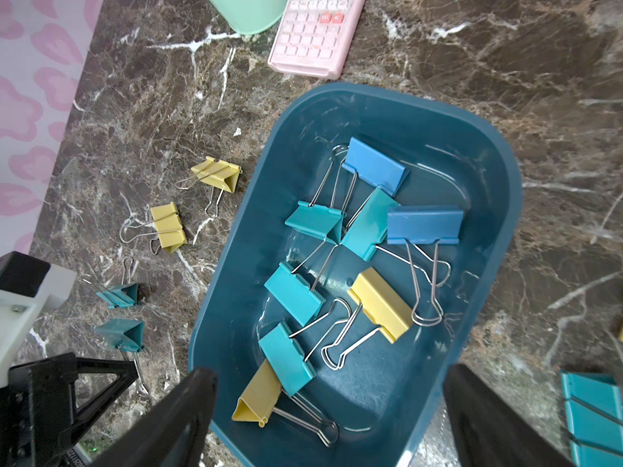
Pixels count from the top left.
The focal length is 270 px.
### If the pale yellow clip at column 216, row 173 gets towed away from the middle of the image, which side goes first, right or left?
left

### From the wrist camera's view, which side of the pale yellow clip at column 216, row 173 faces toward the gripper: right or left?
right

